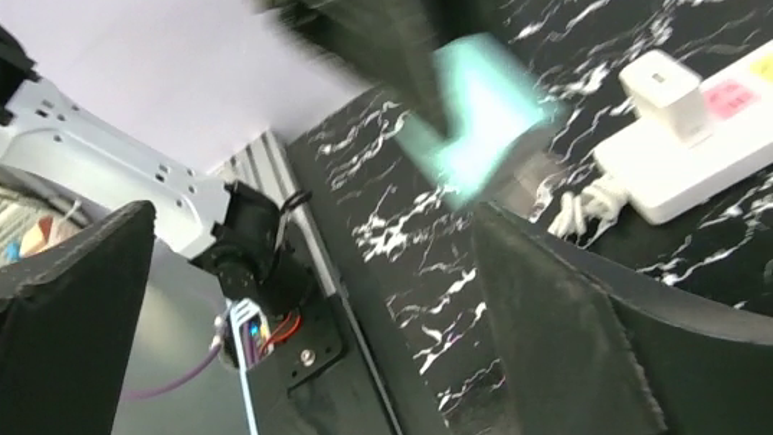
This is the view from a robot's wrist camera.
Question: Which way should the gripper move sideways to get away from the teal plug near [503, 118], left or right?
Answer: Left

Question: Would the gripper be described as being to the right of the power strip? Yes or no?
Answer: No

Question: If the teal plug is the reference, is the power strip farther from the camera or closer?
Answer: Farther

